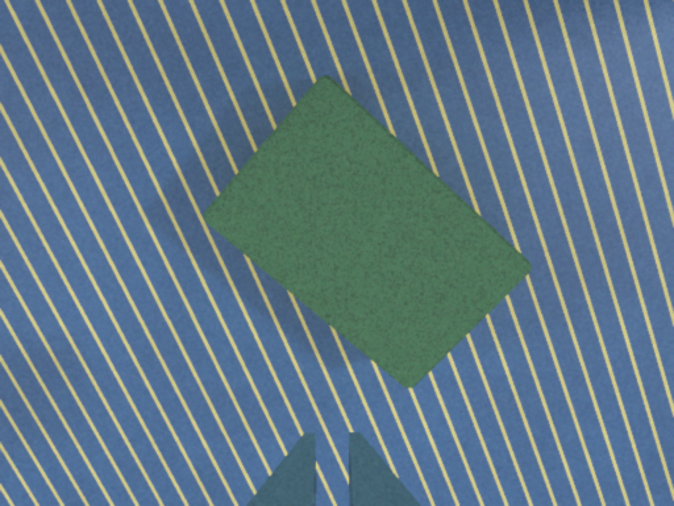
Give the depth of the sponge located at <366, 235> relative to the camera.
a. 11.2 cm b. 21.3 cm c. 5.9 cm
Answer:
b
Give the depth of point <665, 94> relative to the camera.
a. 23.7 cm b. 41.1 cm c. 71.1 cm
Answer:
a
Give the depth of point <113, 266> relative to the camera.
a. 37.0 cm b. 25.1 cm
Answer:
b
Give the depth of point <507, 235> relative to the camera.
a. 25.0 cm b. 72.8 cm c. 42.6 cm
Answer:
a
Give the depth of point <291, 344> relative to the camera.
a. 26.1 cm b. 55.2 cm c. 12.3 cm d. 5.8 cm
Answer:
a
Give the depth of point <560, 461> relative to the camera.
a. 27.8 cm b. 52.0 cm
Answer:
a
